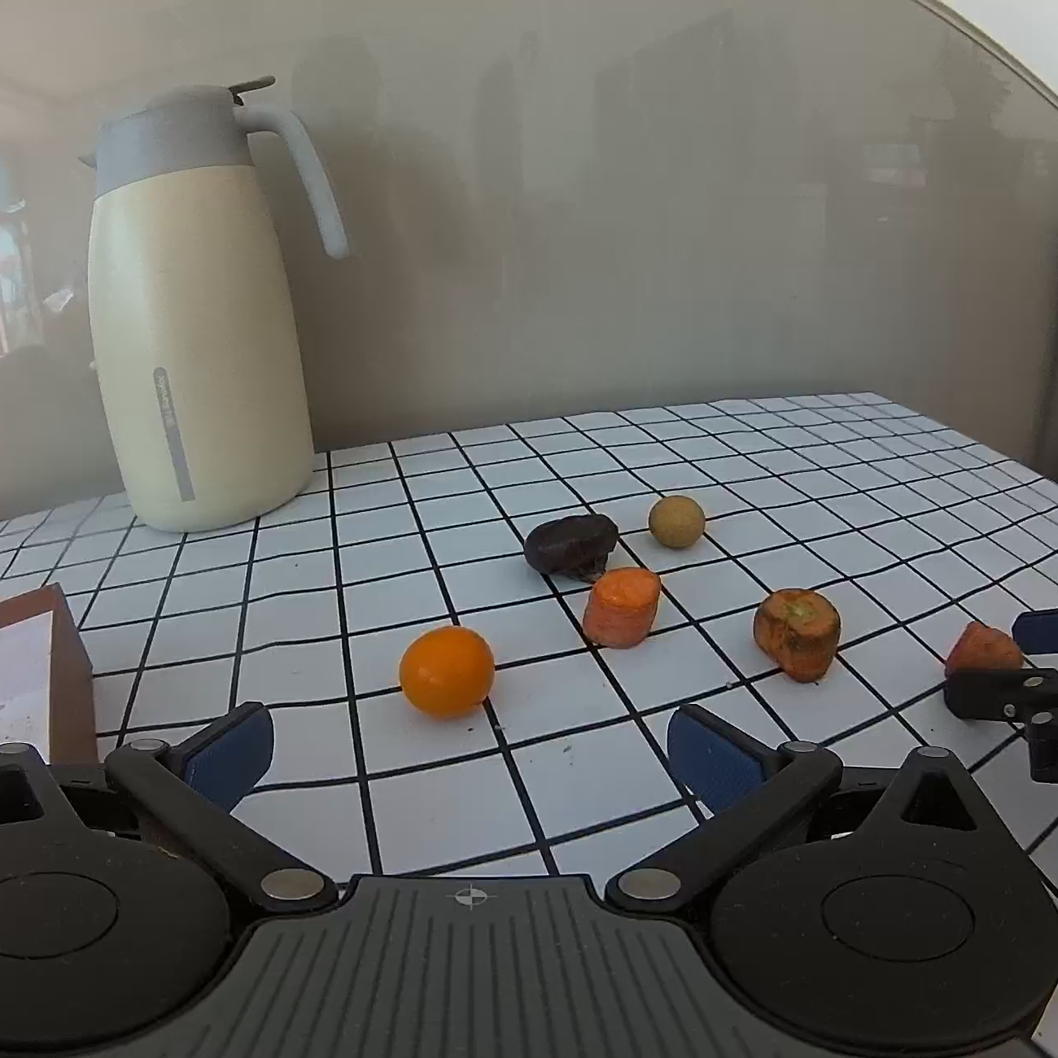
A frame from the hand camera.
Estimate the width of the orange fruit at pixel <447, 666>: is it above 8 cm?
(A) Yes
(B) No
(B) No
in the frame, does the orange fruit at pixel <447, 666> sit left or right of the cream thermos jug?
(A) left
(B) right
(B) right
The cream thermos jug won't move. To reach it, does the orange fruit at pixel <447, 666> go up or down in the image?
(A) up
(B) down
(A) up
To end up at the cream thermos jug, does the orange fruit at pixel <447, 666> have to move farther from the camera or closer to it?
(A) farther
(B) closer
(A) farther
